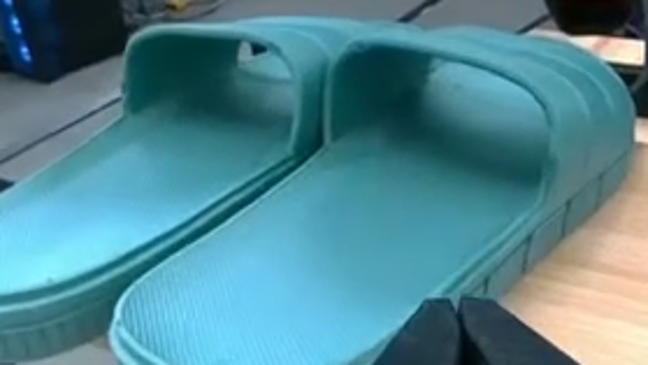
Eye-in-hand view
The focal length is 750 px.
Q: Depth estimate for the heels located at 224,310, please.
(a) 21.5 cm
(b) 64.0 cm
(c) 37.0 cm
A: (a)
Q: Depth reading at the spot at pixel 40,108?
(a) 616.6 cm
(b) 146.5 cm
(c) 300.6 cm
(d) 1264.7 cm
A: (c)
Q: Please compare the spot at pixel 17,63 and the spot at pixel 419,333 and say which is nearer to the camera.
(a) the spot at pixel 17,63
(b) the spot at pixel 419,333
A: (b)
